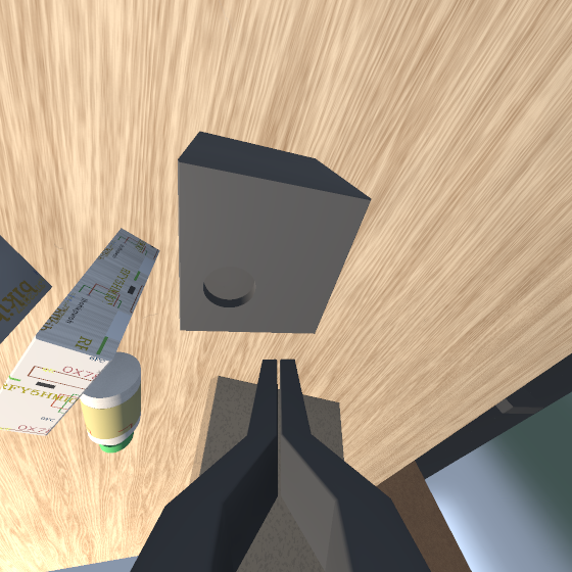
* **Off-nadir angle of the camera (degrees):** 39°
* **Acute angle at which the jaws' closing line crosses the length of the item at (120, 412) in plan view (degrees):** 73°
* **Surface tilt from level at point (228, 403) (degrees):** 69°
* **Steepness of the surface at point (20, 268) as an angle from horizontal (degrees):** 90°
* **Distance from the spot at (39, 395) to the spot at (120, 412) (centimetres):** 12 centimeters
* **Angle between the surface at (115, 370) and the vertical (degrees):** 0°
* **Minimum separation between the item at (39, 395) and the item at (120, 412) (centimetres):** 5 centimeters
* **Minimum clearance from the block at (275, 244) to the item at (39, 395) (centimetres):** 2 centimeters
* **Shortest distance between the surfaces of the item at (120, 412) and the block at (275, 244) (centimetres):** 12 centimeters
